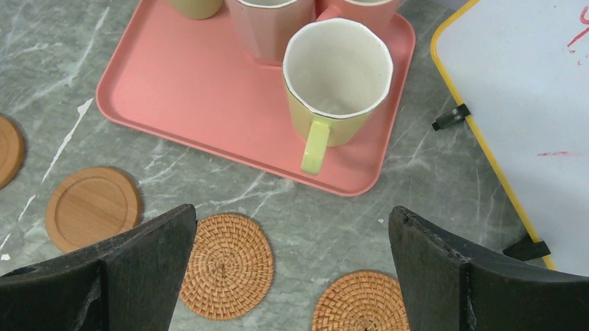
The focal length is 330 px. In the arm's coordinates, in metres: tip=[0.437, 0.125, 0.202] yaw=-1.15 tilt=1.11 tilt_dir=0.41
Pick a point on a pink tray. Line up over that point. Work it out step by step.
Pink tray: pixel (187, 90)
Where the gripper would land: (295, 236)
Offset right in the picture ≈ -0.117 m
Offset up in the picture ≈ 0.154 m
Picture right, in the arm's axes = (cos(yaw), sin(yaw)) = (cos(-1.15), sin(-1.15)) = (0.408, -0.913)
Picture up, in the arm's axes = (-sin(yaw), cos(yaw)) = (0.913, 0.408)
Move = offset right × picture right + offset up × picture up = -0.117 × (0.408, -0.913) + 0.154 × (0.913, 0.408) = (0.093, 0.170) m
New position = tip + move = (0.437, 0.125) + (0.093, 0.170) = (0.530, 0.295) m
Distance to move = √(0.093² + 0.170²) = 0.194 m
Lined up before the move (within 0.02 m)? 0.194 ≥ 0.02, so no
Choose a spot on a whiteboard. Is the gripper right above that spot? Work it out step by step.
Whiteboard: pixel (529, 60)
Where the gripper would land: (295, 236)
Offset right in the picture ≈ 0.206 m
Offset up in the picture ≈ 0.147 m
Picture right, in the arm's axes = (cos(yaw), sin(yaw)) = (cos(-1.15), sin(-1.15)) = (0.408, -0.913)
Picture up, in the arm's axes = (-sin(yaw), cos(yaw)) = (0.913, 0.408)
Move = offset right × picture right + offset up × picture up = 0.206 × (0.408, -0.913) + 0.147 × (0.913, 0.408) = (0.218, -0.128) m
New position = tip + move = (0.437, 0.125) + (0.218, -0.128) = (0.655, -0.003) m
Distance to move = √(0.218² + (-0.128)²) = 0.253 m
Lined up (within 0.02 m)? 0.253 ≥ 0.02, so no
